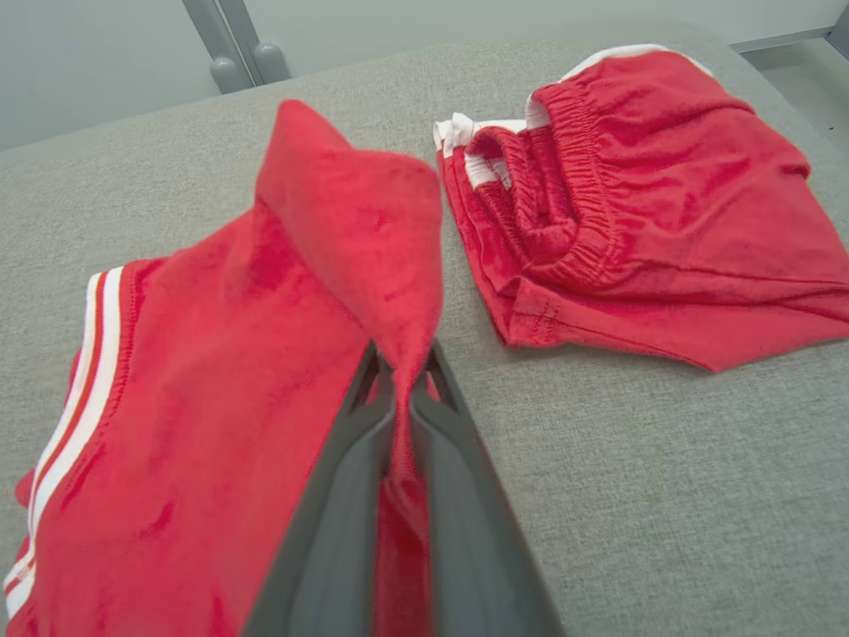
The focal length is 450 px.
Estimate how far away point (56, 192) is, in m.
0.31
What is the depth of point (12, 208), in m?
0.31
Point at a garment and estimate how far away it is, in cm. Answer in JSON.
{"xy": [655, 248], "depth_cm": 17.7}
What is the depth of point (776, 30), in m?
0.69
